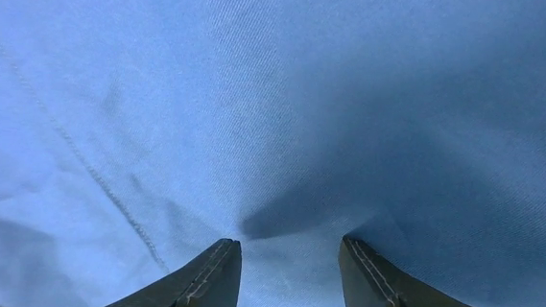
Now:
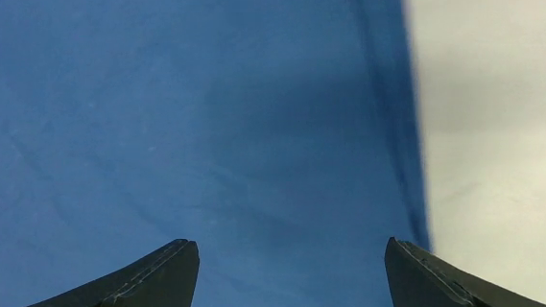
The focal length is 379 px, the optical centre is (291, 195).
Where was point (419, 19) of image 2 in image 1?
out of view
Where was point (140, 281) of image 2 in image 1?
on the gripper
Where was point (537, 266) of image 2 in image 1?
out of view
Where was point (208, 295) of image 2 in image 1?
out of view
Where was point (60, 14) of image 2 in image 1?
out of view
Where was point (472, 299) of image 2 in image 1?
on the gripper
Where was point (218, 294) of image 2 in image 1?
out of view
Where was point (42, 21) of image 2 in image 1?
out of view
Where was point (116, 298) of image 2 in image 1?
on the gripper
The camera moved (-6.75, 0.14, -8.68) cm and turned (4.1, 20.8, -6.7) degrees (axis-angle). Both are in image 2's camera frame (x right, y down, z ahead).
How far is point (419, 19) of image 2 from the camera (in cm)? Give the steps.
In image 1: out of view, so can't triangulate
Estimated depth ≈ 17.6 cm
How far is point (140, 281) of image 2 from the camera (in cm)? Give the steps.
In image 1: it moves with the camera, so can't triangulate
Estimated depth ≈ 9.7 cm
